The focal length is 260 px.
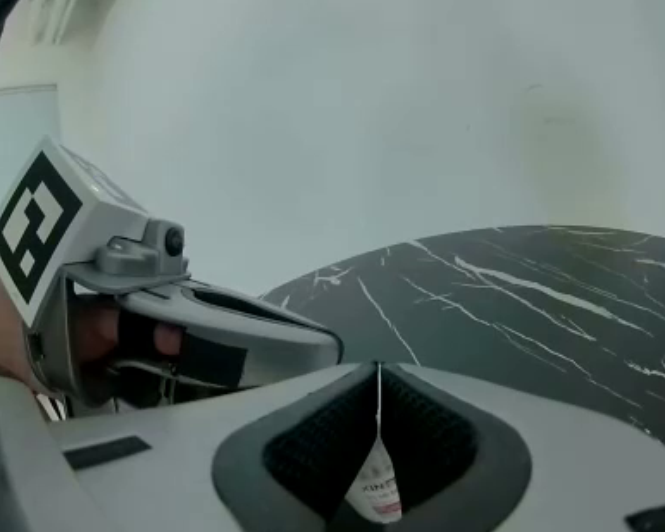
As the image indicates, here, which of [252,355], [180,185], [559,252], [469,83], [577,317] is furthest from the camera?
[180,185]

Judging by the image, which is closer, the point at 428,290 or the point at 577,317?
the point at 577,317

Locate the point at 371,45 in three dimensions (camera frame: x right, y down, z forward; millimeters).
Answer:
(69, -510, 477)

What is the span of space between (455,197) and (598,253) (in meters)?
0.323

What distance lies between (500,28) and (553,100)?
0.616 feet

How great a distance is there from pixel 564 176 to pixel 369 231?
0.474 metres

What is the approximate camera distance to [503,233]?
447 mm

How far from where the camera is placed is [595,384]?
11.5cm

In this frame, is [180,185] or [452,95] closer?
[452,95]

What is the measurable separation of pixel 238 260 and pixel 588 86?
1119 millimetres

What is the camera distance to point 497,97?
38.9cm

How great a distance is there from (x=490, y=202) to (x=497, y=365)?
42.6cm

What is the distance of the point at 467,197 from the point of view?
50.3cm

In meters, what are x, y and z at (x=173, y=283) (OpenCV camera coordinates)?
(-0.102, 0.012, 0.159)

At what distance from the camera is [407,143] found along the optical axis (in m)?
0.531

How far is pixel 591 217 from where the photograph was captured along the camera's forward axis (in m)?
0.359

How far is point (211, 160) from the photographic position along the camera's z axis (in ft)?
2.858

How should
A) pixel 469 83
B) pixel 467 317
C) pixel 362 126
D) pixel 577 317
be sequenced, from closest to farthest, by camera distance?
pixel 577 317, pixel 467 317, pixel 469 83, pixel 362 126

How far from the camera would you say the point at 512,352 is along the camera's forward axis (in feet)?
0.598

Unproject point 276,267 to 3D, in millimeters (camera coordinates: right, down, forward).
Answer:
(-185, 7, 865)

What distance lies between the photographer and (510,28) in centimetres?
31.1

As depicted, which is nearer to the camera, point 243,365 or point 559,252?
point 243,365

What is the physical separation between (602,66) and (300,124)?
0.712m
